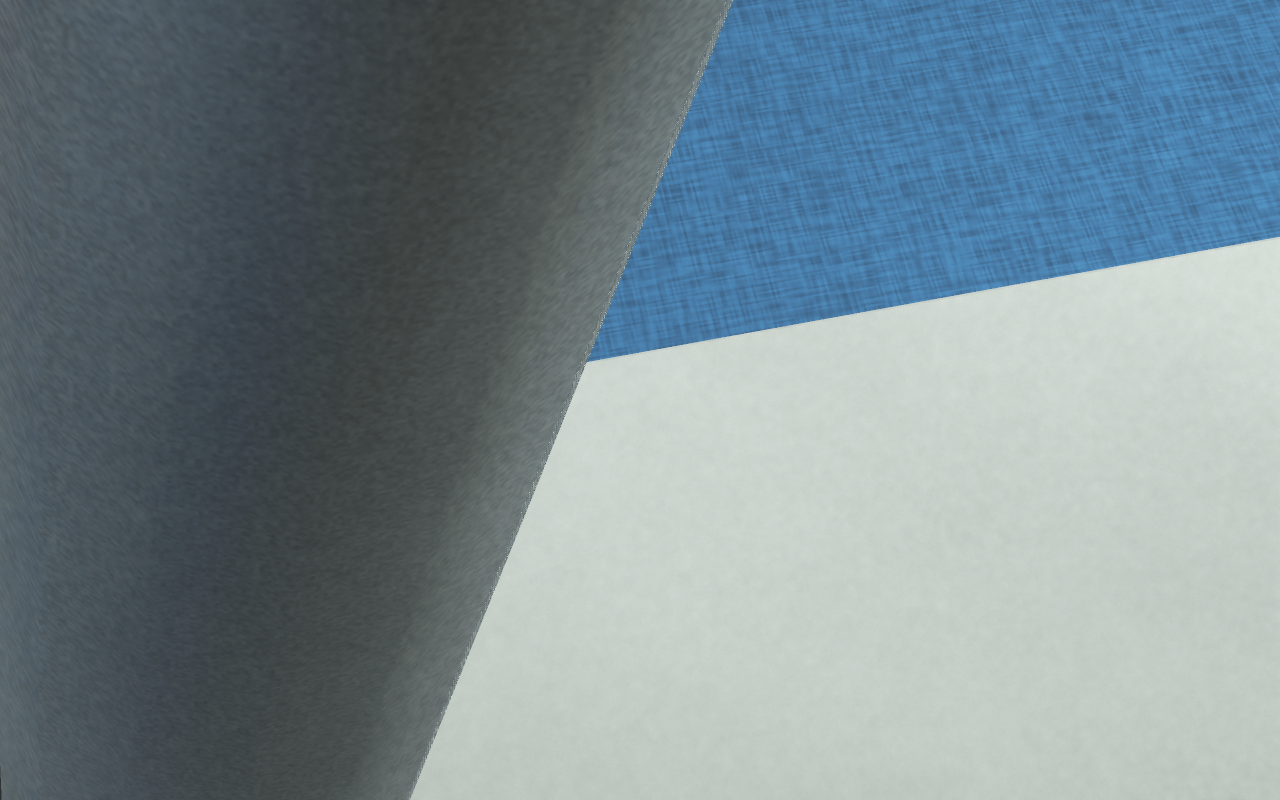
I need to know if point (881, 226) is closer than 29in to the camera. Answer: No.
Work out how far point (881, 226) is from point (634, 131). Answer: 64.6in.
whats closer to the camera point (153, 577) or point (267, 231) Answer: Point (267, 231).
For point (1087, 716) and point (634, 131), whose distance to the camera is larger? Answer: Point (1087, 716).
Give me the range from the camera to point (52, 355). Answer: 7.9in.
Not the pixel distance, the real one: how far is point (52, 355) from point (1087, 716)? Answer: 17.0in.
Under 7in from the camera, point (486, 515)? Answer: No.
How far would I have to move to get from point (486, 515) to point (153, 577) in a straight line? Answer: 1.5in.
